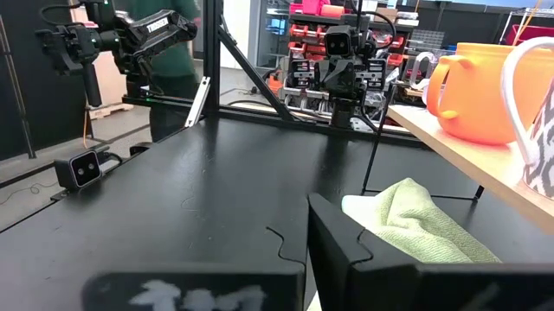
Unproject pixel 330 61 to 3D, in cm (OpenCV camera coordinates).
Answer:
(9.9, -18.4, 53.8)

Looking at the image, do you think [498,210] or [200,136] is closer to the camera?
[498,210]

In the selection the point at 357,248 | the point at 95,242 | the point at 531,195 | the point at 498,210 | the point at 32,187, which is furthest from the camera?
the point at 32,187

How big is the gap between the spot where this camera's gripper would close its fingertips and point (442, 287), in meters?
0.08

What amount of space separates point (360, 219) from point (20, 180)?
8.529 ft

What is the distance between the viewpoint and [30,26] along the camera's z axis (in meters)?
2.10

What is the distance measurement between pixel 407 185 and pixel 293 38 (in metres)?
2.44

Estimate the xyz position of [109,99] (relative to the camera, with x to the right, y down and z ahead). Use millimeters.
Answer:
(-1875, -638, 3069)

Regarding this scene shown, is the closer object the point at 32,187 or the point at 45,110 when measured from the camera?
the point at 32,187

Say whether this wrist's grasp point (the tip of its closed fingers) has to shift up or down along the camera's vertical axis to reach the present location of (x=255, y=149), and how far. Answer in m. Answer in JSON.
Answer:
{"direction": "up", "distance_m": 0.036}

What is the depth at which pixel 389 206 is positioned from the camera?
35.7 cm

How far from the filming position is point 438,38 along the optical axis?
13.642 feet

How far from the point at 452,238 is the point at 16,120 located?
9.723ft

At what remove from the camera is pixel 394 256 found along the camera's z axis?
59 mm

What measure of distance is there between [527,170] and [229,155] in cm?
46.0

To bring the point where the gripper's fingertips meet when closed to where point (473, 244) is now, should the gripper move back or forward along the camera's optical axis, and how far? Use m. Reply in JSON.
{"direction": "forward", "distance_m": 0.153}

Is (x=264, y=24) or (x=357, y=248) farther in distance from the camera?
(x=264, y=24)

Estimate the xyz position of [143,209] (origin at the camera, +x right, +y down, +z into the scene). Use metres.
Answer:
(-0.182, 0.070, 0.374)

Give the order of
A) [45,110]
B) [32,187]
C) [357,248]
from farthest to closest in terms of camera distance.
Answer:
1. [45,110]
2. [32,187]
3. [357,248]

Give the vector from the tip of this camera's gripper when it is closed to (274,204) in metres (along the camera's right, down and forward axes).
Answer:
(-0.016, 0.051, 0.306)

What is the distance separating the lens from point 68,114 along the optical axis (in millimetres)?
2547

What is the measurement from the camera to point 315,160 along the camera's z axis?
1.898 feet

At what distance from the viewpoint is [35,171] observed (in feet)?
7.03

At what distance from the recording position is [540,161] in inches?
7.18

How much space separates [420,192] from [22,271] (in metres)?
0.43

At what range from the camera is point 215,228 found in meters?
0.35

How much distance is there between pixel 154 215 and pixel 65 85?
9.206 ft
